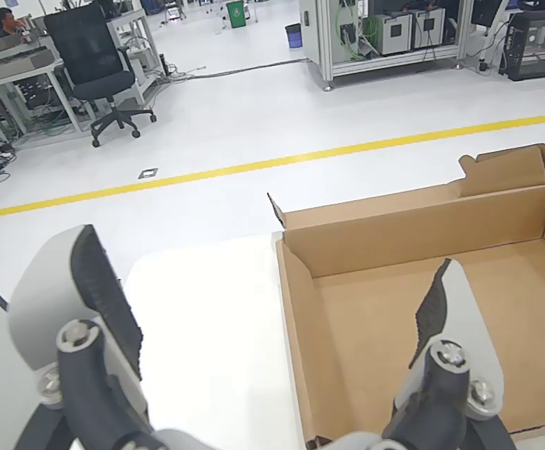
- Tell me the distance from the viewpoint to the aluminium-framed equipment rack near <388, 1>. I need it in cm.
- 294.1 cm
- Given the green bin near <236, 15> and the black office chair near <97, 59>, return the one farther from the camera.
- the green bin
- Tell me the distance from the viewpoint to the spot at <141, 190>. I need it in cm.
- 212.4 cm
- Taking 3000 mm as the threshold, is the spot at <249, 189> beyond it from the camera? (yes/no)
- no
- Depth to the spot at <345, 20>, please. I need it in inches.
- 110.1 in
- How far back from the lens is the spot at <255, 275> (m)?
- 0.437 m
